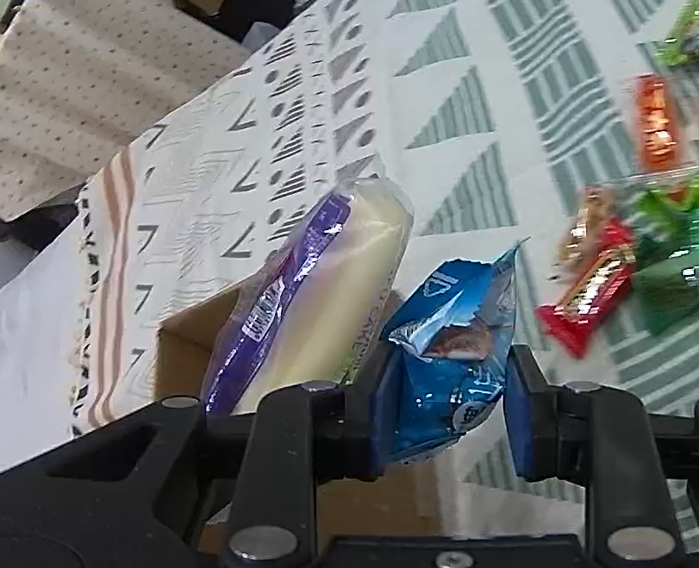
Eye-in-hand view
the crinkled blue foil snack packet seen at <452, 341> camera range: 13.2 cm
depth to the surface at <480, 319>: 13.2 cm
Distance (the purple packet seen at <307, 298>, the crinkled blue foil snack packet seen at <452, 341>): 5.8 cm
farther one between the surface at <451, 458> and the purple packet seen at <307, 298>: the surface at <451, 458>
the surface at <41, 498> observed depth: 6.5 cm
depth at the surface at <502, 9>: 45.2 cm
